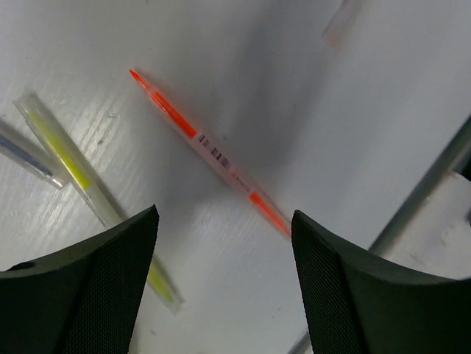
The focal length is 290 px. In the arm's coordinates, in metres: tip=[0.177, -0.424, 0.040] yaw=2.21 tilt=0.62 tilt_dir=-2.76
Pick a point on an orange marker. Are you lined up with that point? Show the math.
Orange marker: pixel (195, 136)
Spot straight below the gripper: (217, 195)
Gap right in the picture ≈ -0.012 m
Gap up in the picture ≈ 0.035 m
Picture right, in the arm's axes = (cos(yaw), sin(yaw)) = (cos(2.21), sin(2.21)) = (-0.597, 0.803)
Picture up, in the arm's axes = (-sin(yaw), cos(yaw)) = (-0.803, -0.597)
Move = gap right × picture right + gap up × picture up = -0.012 × (-0.597, 0.803) + 0.035 × (-0.803, -0.597) = (-0.021, -0.031) m
Goal = tip + move = (0.177, -0.424) + (-0.021, -0.031) = (0.156, -0.455) m
Length of the move = √((-0.021)² + (-0.031)²) = 0.037 m
Lined up (within 0.02 m)? 0.037 ≥ 0.02, so no
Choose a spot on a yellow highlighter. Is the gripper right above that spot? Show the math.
Yellow highlighter: pixel (41, 122)
Spot straight below the gripper: (217, 195)
Gap right in the picture ≈ -0.090 m
Gap up in the picture ≈ 0.045 m
Picture right, in the arm's axes = (cos(yaw), sin(yaw)) = (cos(2.21), sin(2.21)) = (-0.597, 0.803)
Picture up, in the arm's axes = (-sin(yaw), cos(yaw)) = (-0.803, -0.597)
Move = gap right × picture right + gap up × picture up = -0.090 × (-0.597, 0.803) + 0.045 × (-0.803, -0.597) = (0.018, -0.099) m
Goal = tip + move = (0.177, -0.424) + (0.018, -0.099) = (0.195, -0.523) m
Length of the move = √(0.018² + (-0.099)²) = 0.101 m
Lined up (within 0.02 m)? 0.101 ≥ 0.02, so no
